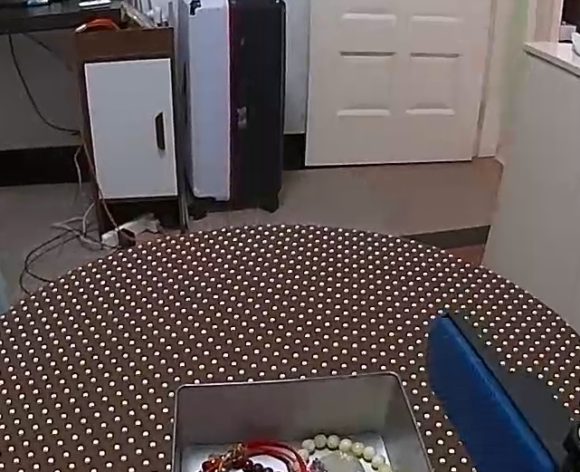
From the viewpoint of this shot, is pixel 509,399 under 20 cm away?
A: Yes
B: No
A: Yes
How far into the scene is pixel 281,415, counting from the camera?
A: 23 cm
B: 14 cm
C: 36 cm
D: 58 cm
C: 36 cm
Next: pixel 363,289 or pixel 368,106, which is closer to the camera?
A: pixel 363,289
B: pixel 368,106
A: pixel 363,289
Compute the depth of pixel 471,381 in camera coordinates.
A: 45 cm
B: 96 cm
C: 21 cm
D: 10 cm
D: 10 cm
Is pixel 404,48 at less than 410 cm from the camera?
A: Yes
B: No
A: Yes
